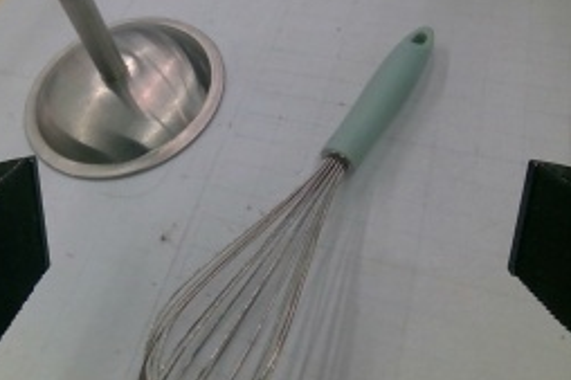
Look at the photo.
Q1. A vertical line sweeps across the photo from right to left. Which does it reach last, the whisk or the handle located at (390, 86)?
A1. The whisk.

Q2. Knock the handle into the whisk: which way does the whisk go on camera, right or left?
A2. Left.

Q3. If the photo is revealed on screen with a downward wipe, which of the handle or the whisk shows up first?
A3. The handle.

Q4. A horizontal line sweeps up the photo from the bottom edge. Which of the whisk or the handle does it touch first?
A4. The whisk.

